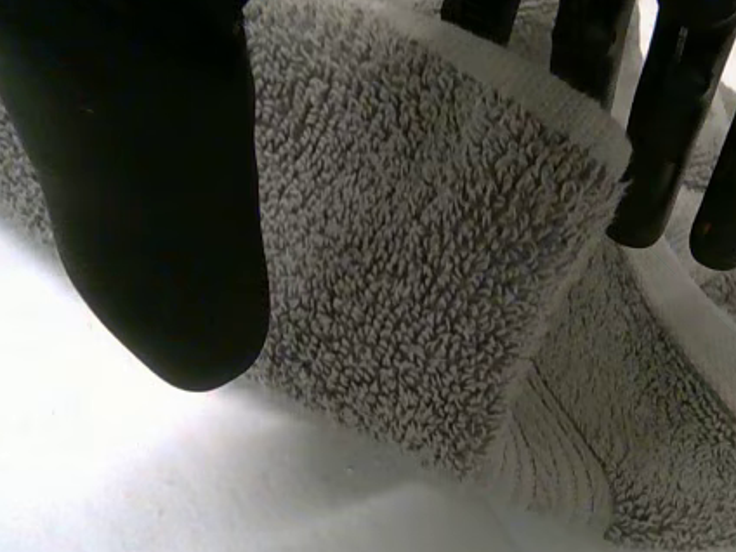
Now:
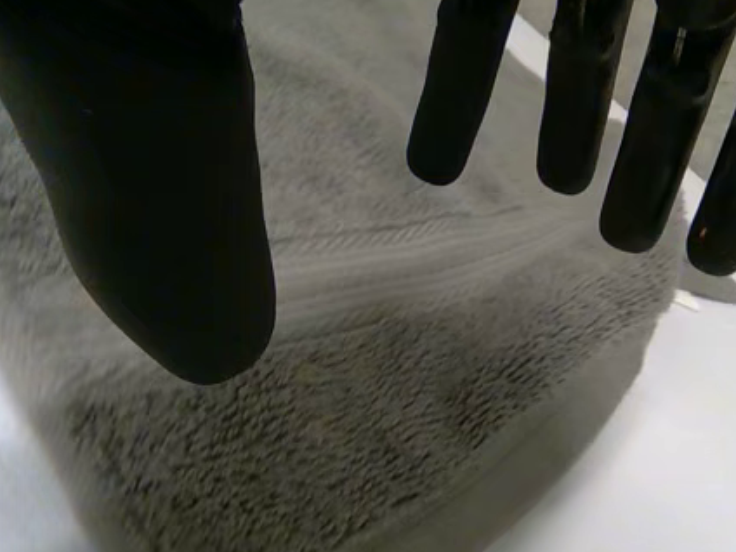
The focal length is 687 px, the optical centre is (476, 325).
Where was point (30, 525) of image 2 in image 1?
[293, 545]
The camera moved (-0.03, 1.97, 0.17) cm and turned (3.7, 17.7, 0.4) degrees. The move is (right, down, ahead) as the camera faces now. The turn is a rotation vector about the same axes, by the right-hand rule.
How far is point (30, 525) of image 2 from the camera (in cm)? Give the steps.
Same point in image 1: (293, 545)
Lens distortion: small
With the camera's turn undone = (293, 545) rotated by (-3.7, -17.7, -0.4) degrees = (30, 635)
Disparity in y = 635 - 525 = 110 px
Pixels from centre = 635 - 325 = 310 px
Depth = (focal length · move down - pixels from centre · move ahead) / disparity = (687 · 1.97 - 310 · 0.17) / 110 = (1353.39 - 52.7) / 110 = 1300.69 / 110 = 11.8 cm
